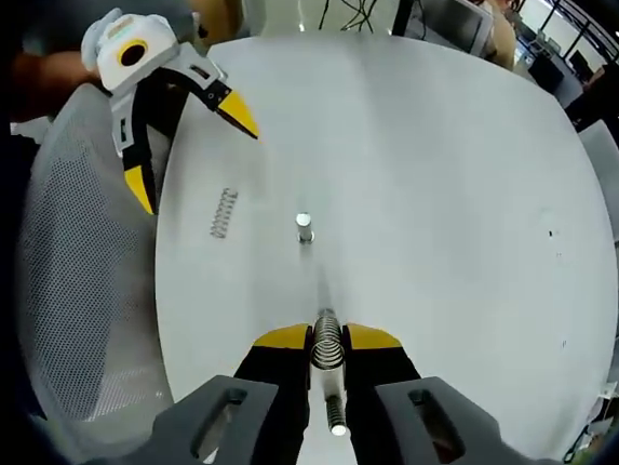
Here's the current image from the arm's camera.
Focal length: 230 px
> Could you check which is nearer to the camera, the spot at (436, 185) or the spot at (267, 88)?
the spot at (436, 185)
> Could you check which is nearer to the camera, the spot at (452, 104) or the spot at (214, 206)?
the spot at (214, 206)
> Could you check which is nearer to the camera, the spot at (252, 70) or the spot at (473, 183)?
the spot at (473, 183)
> Can you tell how far the spot at (485, 358) is from the camera, in m?
0.18 meters
> Checking: how far is the spot at (252, 70) from the spot at (473, 183), in m?
0.39 meters
> Checking: how far is the spot at (485, 358) from the spot at (436, 185), in m?
0.23 meters
